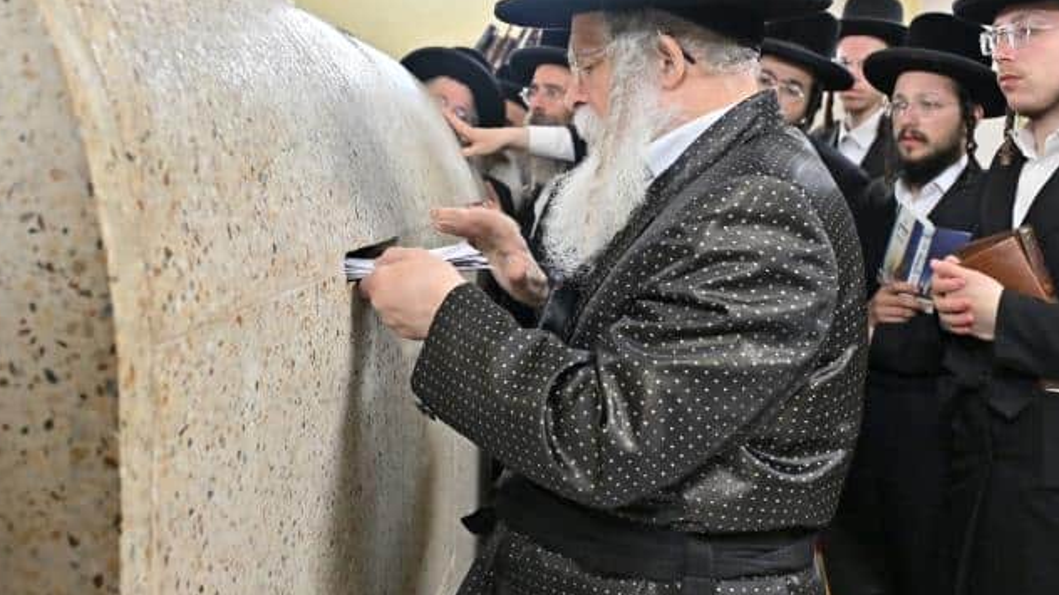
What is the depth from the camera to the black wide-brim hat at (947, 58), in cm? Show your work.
Opposite edges: (862, 69), (1006, 100)
Actual size across the line of sight ~ 32.8 cm
Apparent size = sqrt((1006 - 862)**2 + (100 - 69)**2) = 147 px
Focal length ~ 1140 px
Depth = focal length * actual size / apparent size = 1140 * 32.8 / 147 = 254.4 cm
